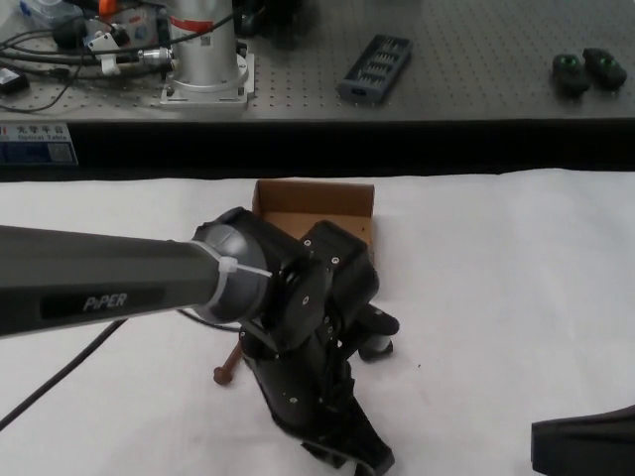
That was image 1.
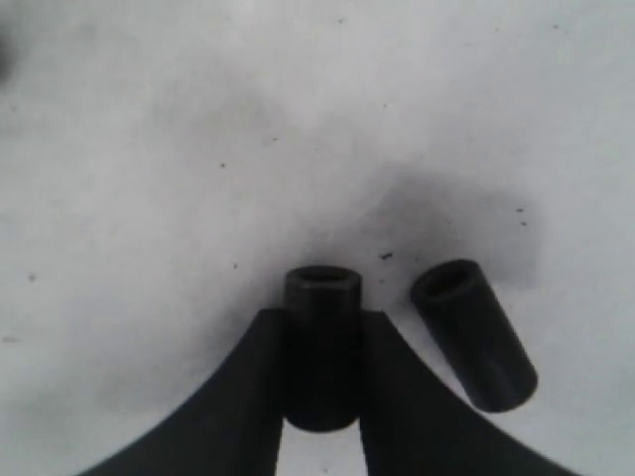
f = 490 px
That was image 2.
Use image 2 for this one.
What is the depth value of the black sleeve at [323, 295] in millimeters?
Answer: I'd estimate 100mm.
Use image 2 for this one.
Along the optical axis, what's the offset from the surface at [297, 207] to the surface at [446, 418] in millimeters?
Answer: -38mm, approximately.
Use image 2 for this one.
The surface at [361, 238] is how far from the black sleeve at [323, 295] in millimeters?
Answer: That's roughly 21mm.
